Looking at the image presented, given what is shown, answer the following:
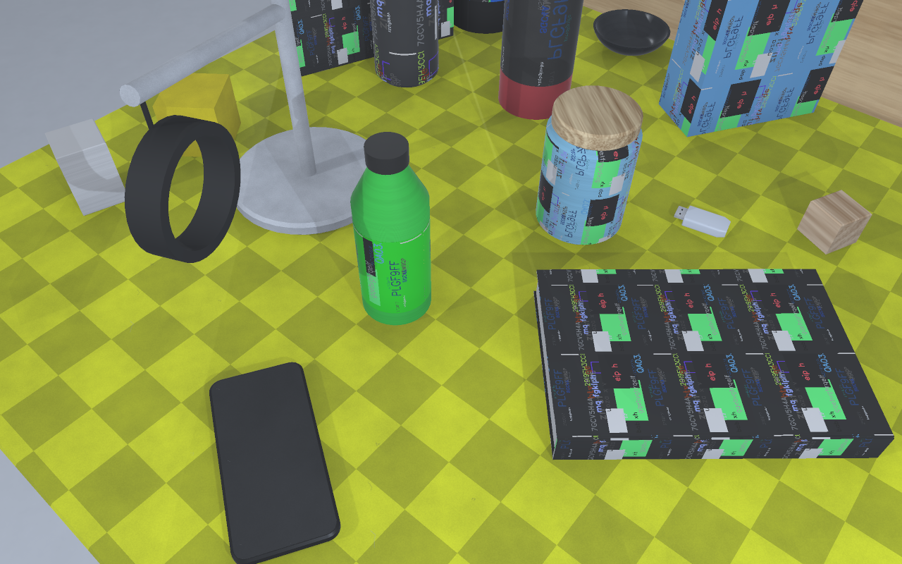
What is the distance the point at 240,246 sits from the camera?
2.116 feet

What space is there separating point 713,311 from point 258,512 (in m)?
0.360

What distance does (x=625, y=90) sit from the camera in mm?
812

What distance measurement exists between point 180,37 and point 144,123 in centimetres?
210.7

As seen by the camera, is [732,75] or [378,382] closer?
[378,382]

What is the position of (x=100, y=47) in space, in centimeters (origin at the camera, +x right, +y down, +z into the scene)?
(-123.2, -82.4, 258.9)

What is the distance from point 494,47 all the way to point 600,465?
1.790ft

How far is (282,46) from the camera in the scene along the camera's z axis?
0.589 m

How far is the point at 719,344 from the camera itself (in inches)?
21.38

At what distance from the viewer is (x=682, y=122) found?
2.484 ft

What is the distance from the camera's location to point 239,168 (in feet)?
1.678

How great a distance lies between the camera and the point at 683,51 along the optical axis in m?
0.729

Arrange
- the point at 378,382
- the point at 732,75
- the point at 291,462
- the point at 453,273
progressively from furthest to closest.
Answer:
1. the point at 732,75
2. the point at 453,273
3. the point at 378,382
4. the point at 291,462

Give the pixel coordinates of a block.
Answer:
[87,166]

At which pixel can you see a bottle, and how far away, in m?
[392,233], 0.512 m

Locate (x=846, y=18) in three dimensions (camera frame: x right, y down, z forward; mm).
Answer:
(378, -251, 704)

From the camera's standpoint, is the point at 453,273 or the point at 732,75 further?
the point at 732,75

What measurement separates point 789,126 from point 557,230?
0.315 m

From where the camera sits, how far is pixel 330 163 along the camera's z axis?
0.700m
